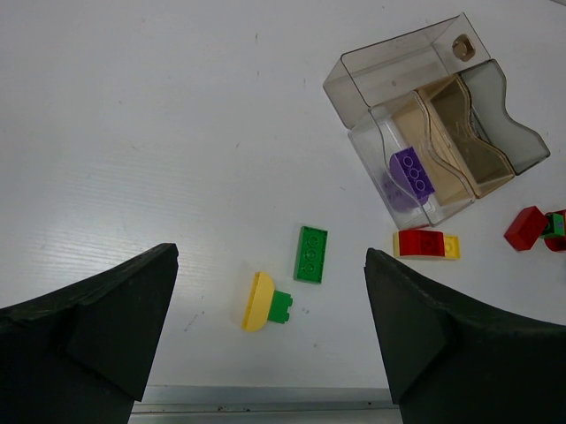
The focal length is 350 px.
In image coordinates, the green brick at (x=309, y=253) lies on the following side of the gripper: right.
To sit at the horizontal centre of the frame, the red-and-yellow brick at (x=424, y=243) should move left.
